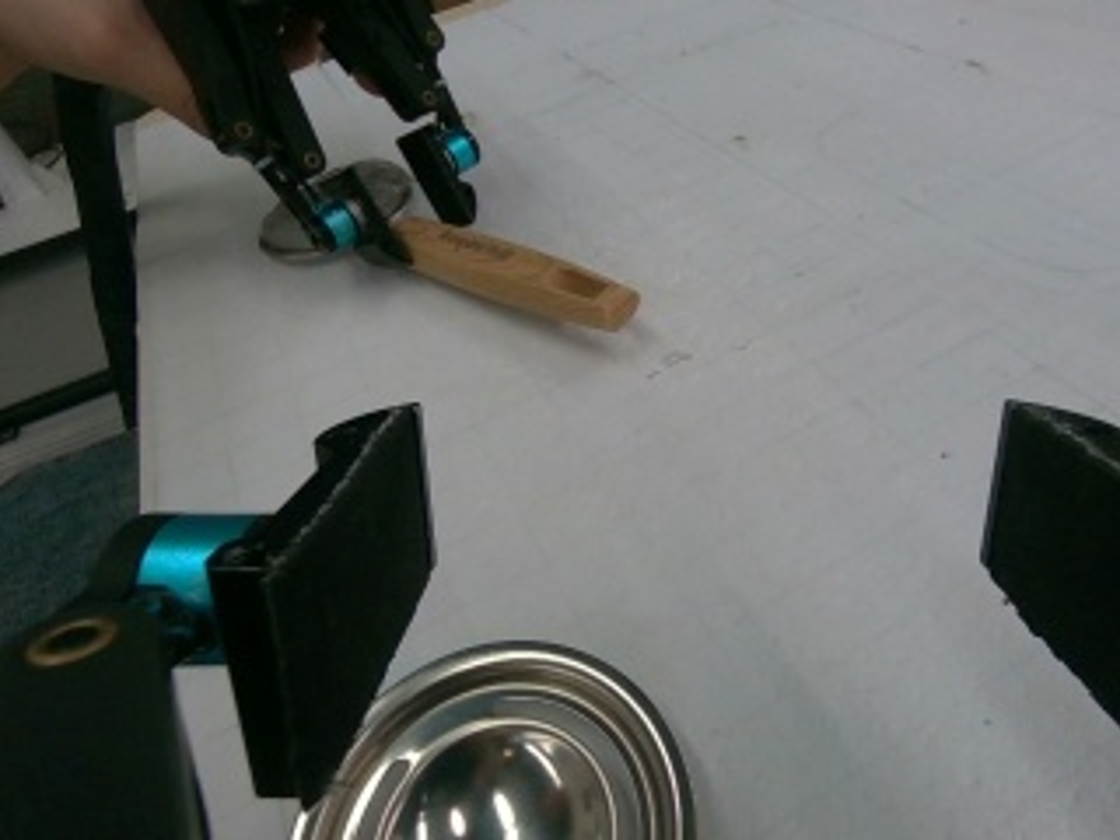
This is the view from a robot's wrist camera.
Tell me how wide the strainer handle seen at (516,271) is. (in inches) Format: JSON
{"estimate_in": 0.9}
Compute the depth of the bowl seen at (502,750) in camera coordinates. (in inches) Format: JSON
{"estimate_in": 5.8}
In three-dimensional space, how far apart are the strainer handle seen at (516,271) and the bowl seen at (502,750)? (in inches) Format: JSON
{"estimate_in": 6.2}
